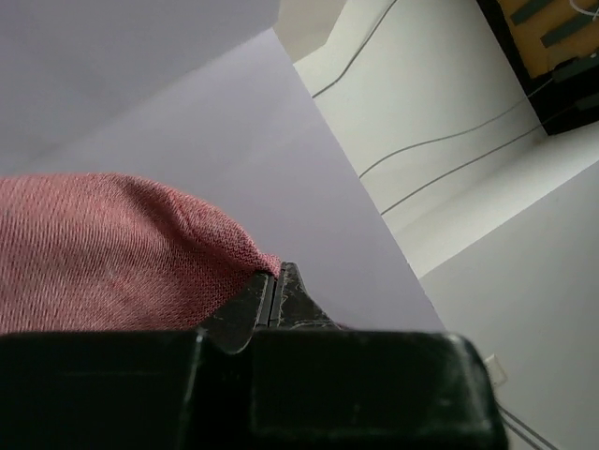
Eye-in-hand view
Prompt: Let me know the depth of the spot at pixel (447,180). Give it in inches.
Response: Looks like 63.2in.

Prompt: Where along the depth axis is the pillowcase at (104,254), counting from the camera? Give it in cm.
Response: That's 15.7cm.

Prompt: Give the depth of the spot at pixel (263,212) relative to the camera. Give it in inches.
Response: The depth is 35.0in.

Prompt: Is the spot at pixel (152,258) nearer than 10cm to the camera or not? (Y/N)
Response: N

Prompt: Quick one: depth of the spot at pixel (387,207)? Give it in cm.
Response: About 158.1cm.

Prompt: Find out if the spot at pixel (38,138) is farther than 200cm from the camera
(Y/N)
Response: N

